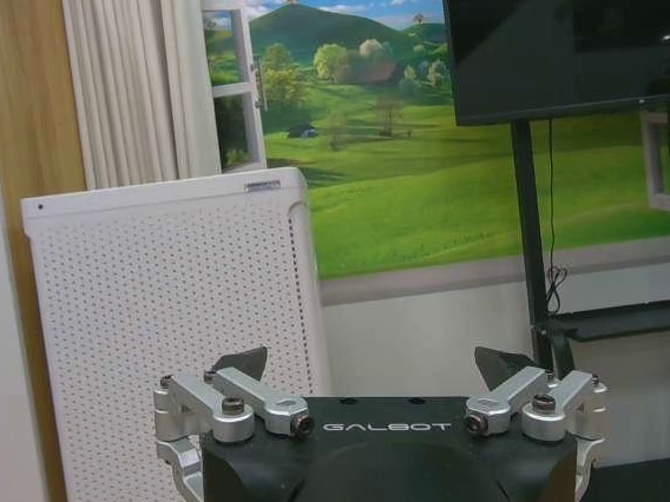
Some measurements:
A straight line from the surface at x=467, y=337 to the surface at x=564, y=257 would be 39 centimeters long.
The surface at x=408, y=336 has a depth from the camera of 145 centimeters.
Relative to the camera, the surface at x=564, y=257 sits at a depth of 141 centimeters.
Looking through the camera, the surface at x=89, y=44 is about 128 centimeters away.
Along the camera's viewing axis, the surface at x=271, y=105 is 142 centimeters out.
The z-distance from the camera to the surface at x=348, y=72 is 141 centimeters.
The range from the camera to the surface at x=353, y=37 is 140 centimeters.
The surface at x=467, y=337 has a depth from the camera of 144 centimeters.
